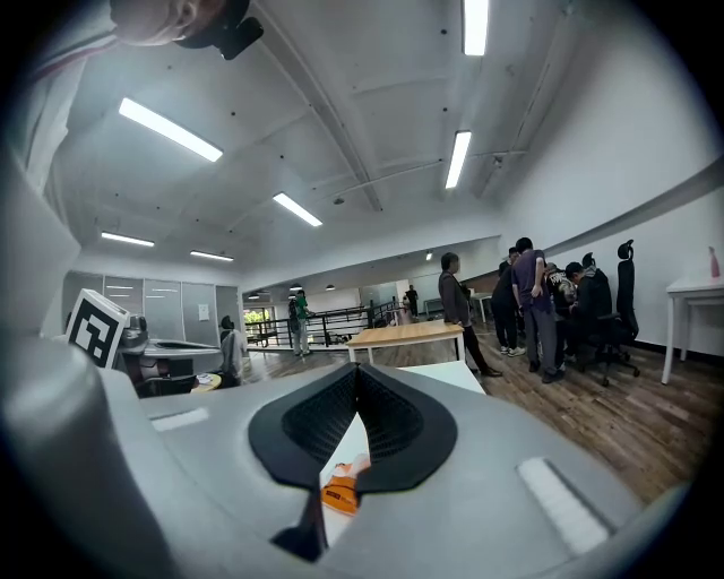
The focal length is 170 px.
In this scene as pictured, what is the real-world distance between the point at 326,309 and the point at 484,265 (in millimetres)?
4581

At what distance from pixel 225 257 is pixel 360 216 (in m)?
3.37

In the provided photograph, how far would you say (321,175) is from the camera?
2591mm

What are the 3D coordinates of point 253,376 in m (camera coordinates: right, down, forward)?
(-1.934, 1.725, 2.557)

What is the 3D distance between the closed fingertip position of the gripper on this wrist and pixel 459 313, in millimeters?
1816

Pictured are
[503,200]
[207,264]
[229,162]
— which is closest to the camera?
[229,162]

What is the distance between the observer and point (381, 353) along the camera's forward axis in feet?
10.07

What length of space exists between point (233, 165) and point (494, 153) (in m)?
3.79

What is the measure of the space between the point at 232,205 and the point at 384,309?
4386 mm

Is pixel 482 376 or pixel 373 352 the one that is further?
pixel 373 352

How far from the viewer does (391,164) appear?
2.40 m

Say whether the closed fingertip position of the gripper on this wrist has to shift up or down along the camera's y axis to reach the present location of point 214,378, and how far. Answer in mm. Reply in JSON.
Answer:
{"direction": "down", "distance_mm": 642}

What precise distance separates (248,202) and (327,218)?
179.0 cm

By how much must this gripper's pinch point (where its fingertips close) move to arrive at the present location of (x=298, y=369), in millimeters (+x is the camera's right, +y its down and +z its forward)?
(-1137, 1561, 2700)

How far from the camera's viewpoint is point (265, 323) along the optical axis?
4.55 m

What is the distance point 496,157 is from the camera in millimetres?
1696

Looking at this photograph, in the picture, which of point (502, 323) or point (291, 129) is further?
point (502, 323)

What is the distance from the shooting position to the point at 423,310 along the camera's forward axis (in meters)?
4.42

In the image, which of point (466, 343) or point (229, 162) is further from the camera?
point (229, 162)

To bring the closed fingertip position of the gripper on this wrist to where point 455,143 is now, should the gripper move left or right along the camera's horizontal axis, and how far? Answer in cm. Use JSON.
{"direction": "right", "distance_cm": 104.8}

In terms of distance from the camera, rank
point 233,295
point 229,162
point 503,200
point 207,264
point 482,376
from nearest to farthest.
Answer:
point 482,376 < point 229,162 < point 503,200 < point 207,264 < point 233,295

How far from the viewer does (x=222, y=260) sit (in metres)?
4.17

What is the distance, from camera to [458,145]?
1.45 metres

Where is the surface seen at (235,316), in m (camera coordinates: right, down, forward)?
(-3.779, 1.066, 4.437)

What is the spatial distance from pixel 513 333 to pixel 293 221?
474.8 centimetres

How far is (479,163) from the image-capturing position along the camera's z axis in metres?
2.20

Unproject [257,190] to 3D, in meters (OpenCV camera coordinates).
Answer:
(-1.869, -1.635, 2.596)
